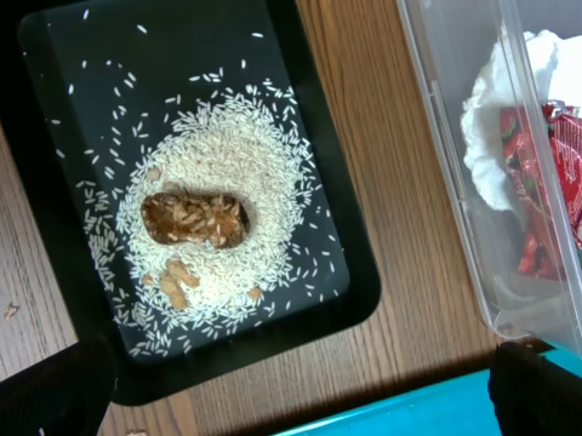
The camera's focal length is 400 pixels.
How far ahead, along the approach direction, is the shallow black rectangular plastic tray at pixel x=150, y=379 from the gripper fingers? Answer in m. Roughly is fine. Close to 0.12m.
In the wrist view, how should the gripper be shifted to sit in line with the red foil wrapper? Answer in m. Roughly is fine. 0.18m to the right and 0.01m up to line up with the red foil wrapper.
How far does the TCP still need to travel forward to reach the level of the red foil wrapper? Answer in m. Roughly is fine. Estimated 0.19m.
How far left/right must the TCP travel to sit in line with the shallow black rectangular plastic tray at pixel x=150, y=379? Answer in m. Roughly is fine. 0.10m to the left, more or less.
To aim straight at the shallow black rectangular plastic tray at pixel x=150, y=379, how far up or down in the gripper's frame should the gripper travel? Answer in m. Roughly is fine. That's 0.14m down, gripper frame.
